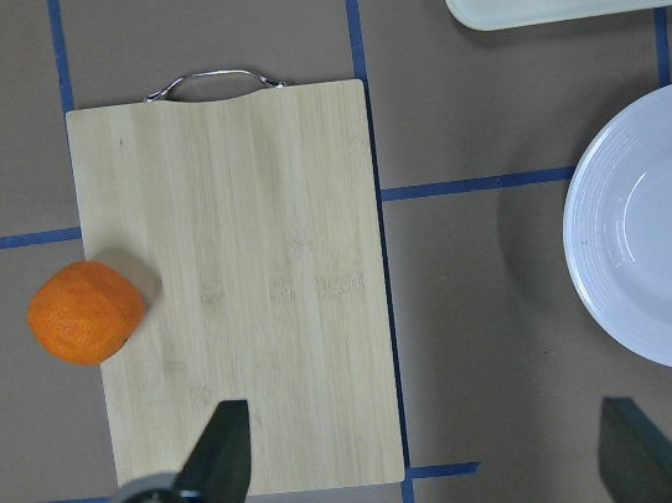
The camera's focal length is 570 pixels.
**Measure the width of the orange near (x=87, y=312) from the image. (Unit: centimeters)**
~7.1 centimetres.

